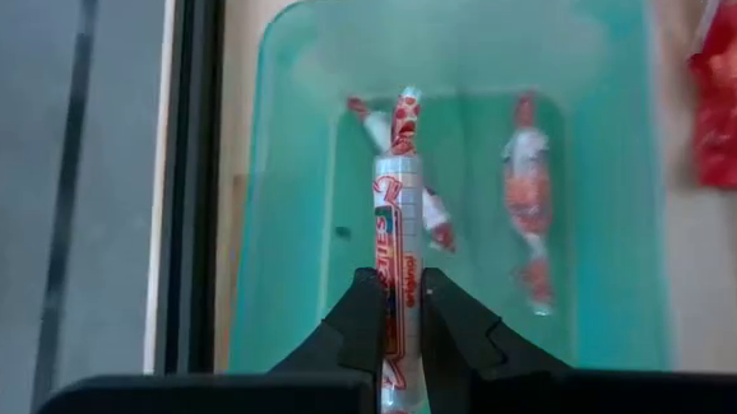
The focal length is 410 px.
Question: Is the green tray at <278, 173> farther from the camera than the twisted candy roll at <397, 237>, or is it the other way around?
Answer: The green tray.

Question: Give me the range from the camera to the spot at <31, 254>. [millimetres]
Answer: Roughly 1353 mm.

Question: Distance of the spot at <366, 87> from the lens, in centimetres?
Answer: Roughly 19.5 cm.

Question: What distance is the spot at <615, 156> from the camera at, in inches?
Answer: Roughly 7.0 in.

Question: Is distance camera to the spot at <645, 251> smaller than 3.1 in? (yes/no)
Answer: No.

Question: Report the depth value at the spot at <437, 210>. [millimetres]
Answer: Roughly 181 mm.

